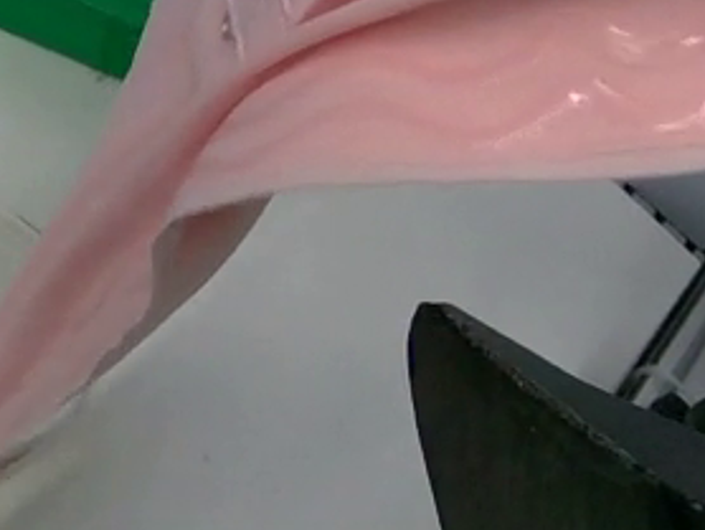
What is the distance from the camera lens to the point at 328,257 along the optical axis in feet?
1.945

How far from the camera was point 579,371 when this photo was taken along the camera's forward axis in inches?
25.35

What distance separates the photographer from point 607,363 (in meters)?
0.658

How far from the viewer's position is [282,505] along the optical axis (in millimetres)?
498

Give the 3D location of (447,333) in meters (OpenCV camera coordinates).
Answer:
(0.012, 0.009, 0.138)

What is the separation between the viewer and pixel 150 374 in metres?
0.496

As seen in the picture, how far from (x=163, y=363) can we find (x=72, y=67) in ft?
0.639

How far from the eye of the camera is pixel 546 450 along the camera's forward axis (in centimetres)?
10.3

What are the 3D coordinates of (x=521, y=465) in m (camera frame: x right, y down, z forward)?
(0.017, 0.021, 0.110)

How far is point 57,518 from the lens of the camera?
0.437 meters

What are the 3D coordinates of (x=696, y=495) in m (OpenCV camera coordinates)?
(0.026, 0.018, 0.084)

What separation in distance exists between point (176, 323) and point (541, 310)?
247mm

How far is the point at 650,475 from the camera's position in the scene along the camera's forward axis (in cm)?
9.0

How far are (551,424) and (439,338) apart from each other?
3.9cm

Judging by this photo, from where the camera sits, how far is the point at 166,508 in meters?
0.466

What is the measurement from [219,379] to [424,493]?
0.408 feet
